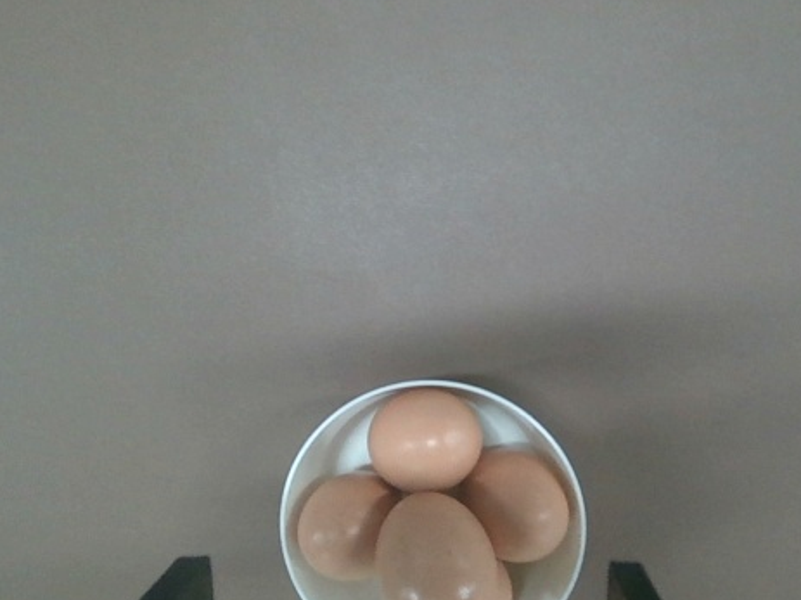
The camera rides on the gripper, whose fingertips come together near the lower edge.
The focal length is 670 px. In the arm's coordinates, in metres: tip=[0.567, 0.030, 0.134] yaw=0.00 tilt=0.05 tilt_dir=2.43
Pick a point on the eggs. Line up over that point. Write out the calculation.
Eggs: pixel (426, 436)
Spot straight below the gripper: (439, 471)
Error right in the image ~ -0.005 m
Error up in the image ~ 0.013 m
Image right, in the arm's axes = (cos(yaw), sin(yaw)) = (cos(0.00), sin(0.00)) = (1.000, 0.000)
Image up, in the arm's axes = (-sin(yaw), cos(yaw)) = (0.000, 1.000)
Move = error right * image right + error up * image up = -0.005 * (1.000, 0.000) + 0.013 * (0.000, 1.000) = (-0.005, 0.013) m
New position = tip + move = (0.567, 0.030) + (-0.005, 0.013) = (0.562, 0.043) m
Length of the move = sqrt((-0.005)**2 + 0.013**2) = 0.014 m
Lined up already (within 0.02 m)? 0.014 < 0.02, so yes
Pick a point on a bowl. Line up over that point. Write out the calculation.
Bowl: pixel (305, 581)
Spot straight below the gripper: (439, 471)
Error right in the image ~ -0.055 m
Error up in the image ~ -0.047 m
Image right, in the arm's axes = (cos(yaw), sin(yaw)) = (cos(0.00), sin(0.00)) = (1.000, 0.000)
Image up, in the arm's axes = (-sin(yaw), cos(yaw)) = (0.000, 1.000)
Move = error right * image right + error up * image up = -0.055 * (1.000, 0.000) + (-0.047) * (0.000, 1.000) = (-0.055, -0.047) m
New position = tip + move = (0.567, 0.030) + (-0.055, -0.047) = (0.512, -0.017) m
Length of the move = sqrt((-0.055)**2 + (-0.047)**2) = 0.072 m
Lined up already (within 0.02 m)? 0.072 >= 0.02, so no
